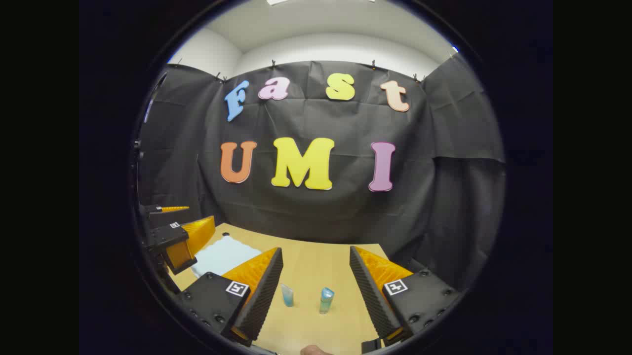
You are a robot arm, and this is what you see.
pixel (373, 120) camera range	86.8 cm
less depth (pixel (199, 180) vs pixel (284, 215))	pixel (284, 215)
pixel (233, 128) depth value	102.2 cm
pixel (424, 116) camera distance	89.1 cm
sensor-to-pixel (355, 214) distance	89.0 cm
